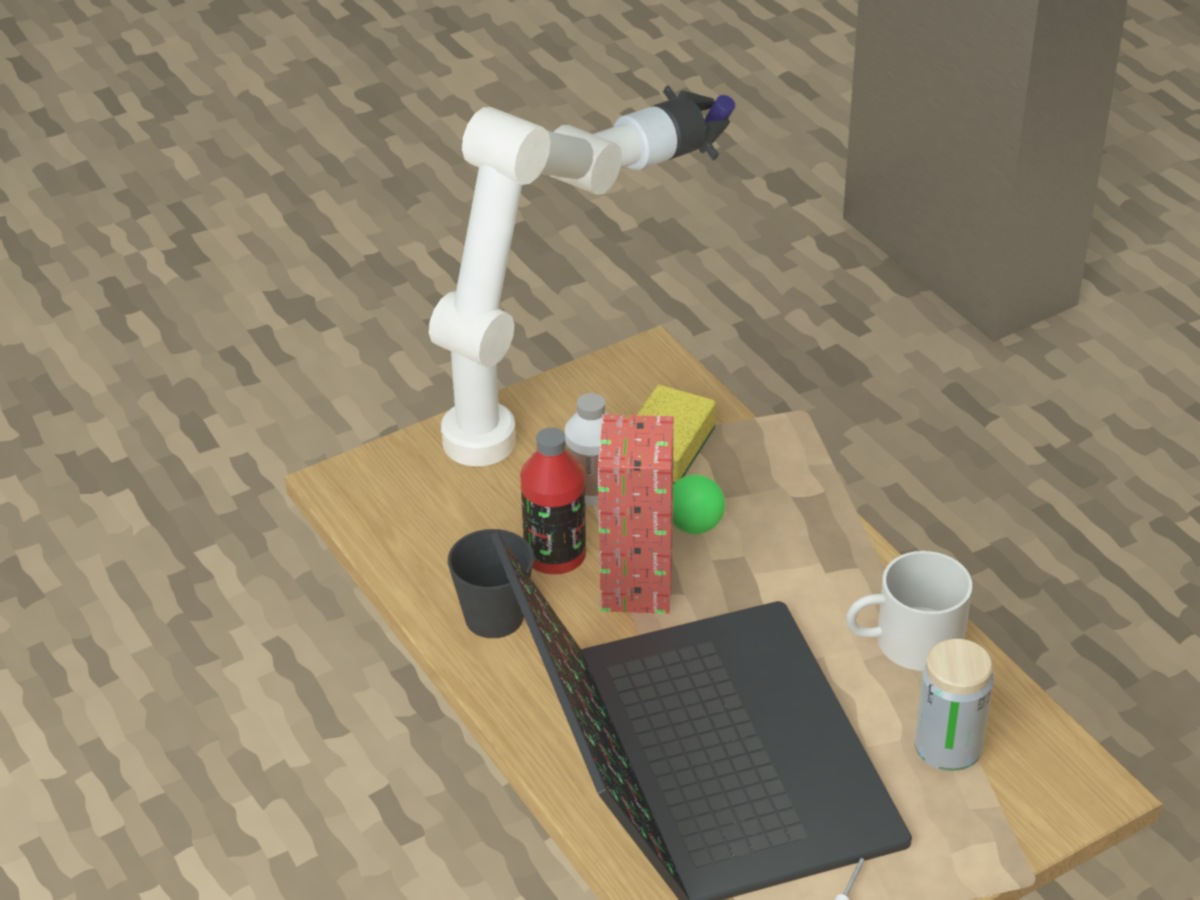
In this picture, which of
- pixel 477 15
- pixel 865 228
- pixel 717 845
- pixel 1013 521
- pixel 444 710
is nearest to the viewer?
pixel 717 845

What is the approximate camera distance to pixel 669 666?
2.224 meters

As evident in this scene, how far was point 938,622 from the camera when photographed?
2.188m

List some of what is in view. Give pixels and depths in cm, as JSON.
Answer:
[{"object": "cylinder", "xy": [721, 109], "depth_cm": 266.0}, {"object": "bottle", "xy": [554, 505], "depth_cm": 227.8}]

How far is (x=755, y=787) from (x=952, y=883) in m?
0.205

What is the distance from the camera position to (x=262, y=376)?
12.261 ft

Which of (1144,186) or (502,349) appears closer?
(502,349)

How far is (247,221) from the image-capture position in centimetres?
407.2

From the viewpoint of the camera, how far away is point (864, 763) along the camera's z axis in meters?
2.128

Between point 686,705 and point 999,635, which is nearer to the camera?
point 686,705

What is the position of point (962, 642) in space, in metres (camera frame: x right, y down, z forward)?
(0.342, 0.181, 2.091)

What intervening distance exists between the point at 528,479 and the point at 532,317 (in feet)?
5.225

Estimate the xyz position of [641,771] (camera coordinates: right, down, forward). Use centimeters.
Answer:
(4.0, 30.8, 212.4)

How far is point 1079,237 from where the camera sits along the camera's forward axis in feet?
12.255

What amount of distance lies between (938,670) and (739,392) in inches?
65.08

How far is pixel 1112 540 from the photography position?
3412 millimetres

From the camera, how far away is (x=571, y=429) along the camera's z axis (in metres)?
2.373

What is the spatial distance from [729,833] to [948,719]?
23.1cm
